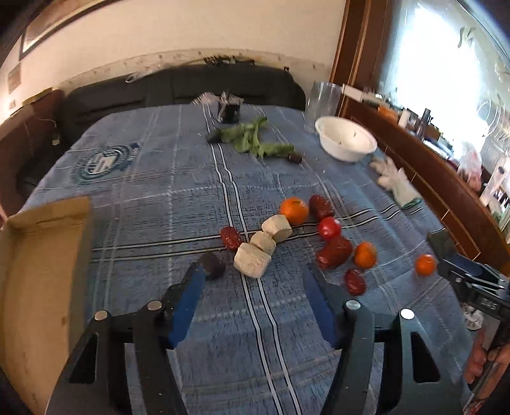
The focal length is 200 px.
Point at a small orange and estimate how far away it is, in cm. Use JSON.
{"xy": [295, 209], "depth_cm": 22.9}
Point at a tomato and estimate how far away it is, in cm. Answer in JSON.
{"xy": [330, 228], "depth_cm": 21.7}
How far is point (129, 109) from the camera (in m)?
0.972
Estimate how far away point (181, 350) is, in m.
0.125
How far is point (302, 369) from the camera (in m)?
0.124
